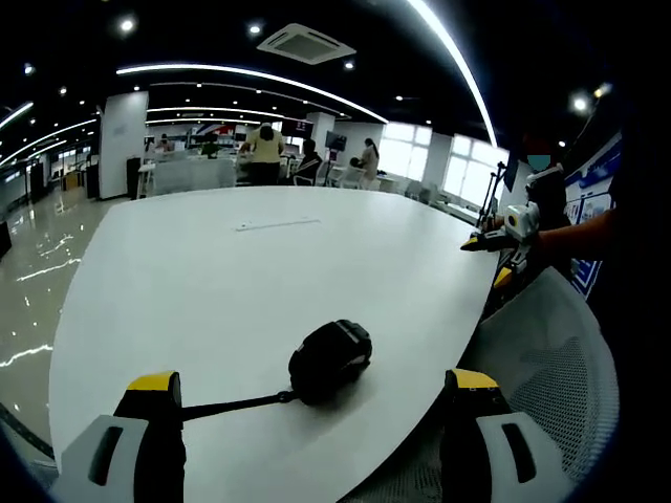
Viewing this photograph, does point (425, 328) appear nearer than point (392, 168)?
Yes

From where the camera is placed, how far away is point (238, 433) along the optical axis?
157mm

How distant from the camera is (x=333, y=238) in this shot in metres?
0.63

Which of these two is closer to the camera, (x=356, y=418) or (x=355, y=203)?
(x=356, y=418)

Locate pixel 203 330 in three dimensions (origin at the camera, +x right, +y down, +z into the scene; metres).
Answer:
(-0.161, 0.086, 0.260)

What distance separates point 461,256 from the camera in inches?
28.88

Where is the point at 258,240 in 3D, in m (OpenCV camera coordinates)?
(-0.161, -0.065, 0.533)

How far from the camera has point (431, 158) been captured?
5.35 m

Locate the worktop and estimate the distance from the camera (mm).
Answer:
(263, 272), 413 mm

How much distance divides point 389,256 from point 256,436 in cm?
53.1

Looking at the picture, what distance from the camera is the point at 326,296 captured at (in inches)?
15.06

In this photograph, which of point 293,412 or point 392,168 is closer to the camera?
point 293,412

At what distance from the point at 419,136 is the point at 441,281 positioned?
685.0 cm

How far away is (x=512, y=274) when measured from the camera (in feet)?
1.08

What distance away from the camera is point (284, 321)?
1.019 feet

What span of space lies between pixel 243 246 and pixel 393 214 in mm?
855

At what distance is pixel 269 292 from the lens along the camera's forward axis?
362 millimetres

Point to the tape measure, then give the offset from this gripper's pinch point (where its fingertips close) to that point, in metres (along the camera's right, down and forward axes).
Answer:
[330, 359], offset (0.003, 0.025, 0.070)

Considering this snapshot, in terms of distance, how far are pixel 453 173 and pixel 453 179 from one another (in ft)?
0.61
